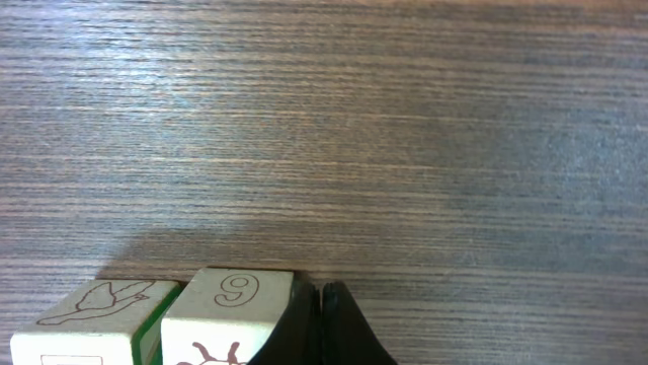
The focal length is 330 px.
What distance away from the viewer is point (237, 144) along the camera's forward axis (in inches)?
3.97

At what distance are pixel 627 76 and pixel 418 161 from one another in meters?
0.07

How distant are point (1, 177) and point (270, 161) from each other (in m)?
0.09

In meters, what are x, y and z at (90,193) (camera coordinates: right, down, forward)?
(-0.075, 0.003, 0.104)

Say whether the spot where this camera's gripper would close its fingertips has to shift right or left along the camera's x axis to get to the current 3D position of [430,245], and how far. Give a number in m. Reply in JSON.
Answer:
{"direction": "right", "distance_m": 0.035}

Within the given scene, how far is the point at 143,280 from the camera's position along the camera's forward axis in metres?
0.11

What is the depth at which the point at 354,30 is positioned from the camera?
0.09m

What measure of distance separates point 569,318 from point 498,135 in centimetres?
6.9

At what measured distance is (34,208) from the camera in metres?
0.10

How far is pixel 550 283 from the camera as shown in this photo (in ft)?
0.36

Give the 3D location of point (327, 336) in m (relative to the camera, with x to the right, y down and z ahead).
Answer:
(0.000, 0.035, 0.074)

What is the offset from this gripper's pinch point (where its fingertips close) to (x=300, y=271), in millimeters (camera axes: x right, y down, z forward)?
(-8, -5, 13)

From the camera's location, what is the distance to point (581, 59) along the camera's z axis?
0.312ft

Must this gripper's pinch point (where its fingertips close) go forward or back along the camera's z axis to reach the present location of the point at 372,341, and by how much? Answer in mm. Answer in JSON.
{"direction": "back", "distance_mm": 34}

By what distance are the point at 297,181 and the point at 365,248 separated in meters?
0.03

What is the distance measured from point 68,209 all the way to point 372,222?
9.8 centimetres

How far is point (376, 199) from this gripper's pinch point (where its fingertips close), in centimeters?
3.4

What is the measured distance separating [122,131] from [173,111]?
18 mm

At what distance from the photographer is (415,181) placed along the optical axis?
10.3 cm

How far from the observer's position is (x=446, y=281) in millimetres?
109

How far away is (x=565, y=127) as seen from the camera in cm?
9.9

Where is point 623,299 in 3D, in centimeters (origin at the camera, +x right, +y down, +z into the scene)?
(10.0, 3.9, 10.9)

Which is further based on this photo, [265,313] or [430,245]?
[430,245]
